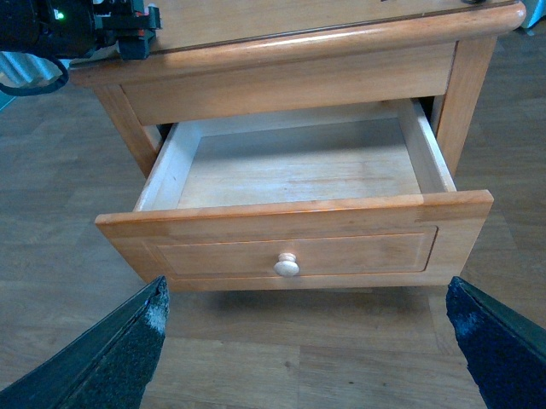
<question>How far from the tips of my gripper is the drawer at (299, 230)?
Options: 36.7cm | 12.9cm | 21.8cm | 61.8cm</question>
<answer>21.8cm</answer>
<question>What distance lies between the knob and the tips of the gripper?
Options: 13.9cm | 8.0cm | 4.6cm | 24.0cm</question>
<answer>24.0cm</answer>
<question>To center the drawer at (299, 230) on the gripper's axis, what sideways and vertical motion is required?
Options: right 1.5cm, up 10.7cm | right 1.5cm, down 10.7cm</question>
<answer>right 1.5cm, down 10.7cm</answer>
